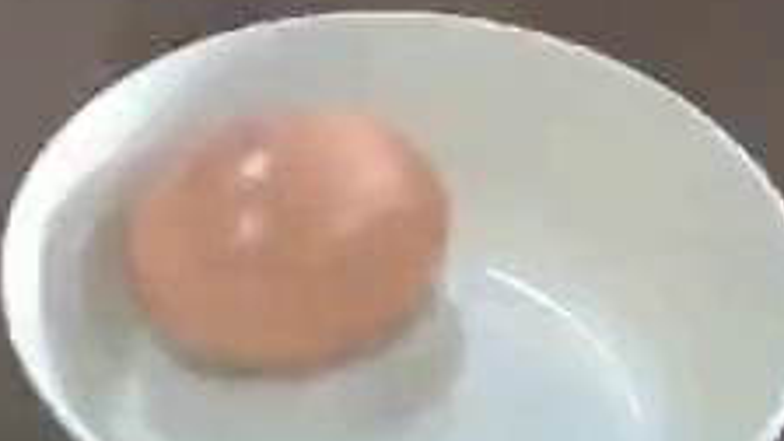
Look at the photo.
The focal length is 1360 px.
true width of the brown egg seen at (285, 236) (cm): 5.3
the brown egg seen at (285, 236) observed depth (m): 0.219
